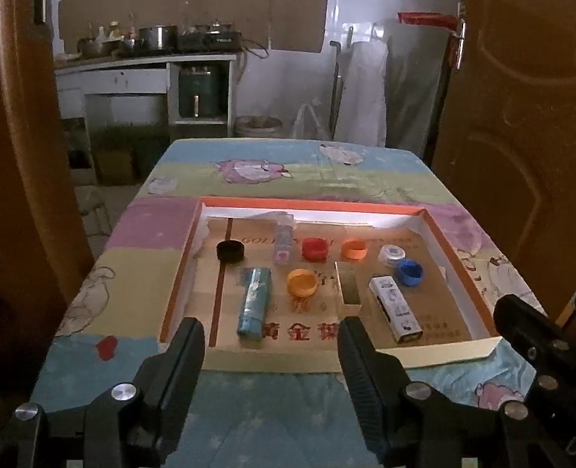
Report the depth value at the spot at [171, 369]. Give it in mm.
85 mm.
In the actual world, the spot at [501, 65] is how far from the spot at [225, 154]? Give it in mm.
783 mm.
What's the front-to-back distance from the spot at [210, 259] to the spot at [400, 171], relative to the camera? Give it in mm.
270 mm.
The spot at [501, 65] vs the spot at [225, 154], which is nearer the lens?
The spot at [225, 154].
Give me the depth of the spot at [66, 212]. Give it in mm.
292 mm.
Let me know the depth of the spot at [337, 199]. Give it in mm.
502 mm.
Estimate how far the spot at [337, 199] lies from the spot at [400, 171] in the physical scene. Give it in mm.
207 mm.
